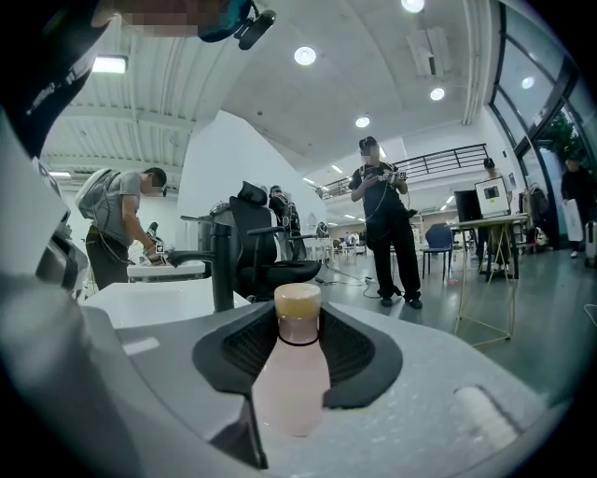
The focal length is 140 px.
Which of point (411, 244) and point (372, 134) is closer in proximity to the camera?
point (411, 244)

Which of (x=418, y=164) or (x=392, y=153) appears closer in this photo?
(x=418, y=164)

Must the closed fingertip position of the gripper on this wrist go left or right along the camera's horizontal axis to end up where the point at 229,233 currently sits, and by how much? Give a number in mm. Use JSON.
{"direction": "left", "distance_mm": 128}

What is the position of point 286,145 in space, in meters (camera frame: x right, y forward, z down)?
(-0.549, 5.971, -4.189)

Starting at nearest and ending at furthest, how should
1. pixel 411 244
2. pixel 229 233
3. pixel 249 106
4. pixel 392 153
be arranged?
1. pixel 229 233
2. pixel 411 244
3. pixel 249 106
4. pixel 392 153

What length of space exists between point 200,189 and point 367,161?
1834mm

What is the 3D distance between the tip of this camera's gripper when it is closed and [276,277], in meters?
0.75

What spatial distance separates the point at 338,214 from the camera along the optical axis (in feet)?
21.57

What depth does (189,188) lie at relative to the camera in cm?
130.3

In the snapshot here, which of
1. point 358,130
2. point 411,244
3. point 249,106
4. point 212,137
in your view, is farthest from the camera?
point 358,130

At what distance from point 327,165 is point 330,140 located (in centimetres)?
162.9

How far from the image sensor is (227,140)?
7.510ft

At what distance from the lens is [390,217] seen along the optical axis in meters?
1.11

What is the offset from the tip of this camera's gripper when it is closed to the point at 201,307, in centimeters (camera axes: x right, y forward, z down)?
(-21.3, 15.7, 11.3)

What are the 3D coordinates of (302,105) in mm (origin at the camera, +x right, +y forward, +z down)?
(145, 3931, -4548)

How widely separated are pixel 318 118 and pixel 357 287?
19.039 ft

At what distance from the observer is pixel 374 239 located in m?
1.21

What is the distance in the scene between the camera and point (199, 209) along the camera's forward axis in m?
1.38

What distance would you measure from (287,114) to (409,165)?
4955 millimetres

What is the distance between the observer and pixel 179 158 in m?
2.26

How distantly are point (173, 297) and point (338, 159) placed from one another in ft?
26.05

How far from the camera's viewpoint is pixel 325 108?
4031mm

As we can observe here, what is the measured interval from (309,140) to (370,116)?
2754 millimetres

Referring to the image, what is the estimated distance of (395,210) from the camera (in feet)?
3.52

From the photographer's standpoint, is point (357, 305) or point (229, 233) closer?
point (229, 233)

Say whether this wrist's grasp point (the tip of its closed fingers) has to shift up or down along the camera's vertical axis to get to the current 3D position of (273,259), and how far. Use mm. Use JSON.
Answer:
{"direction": "down", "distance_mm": 179}

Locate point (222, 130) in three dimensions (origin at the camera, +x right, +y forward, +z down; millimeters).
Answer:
(-1497, 2208, -2053)
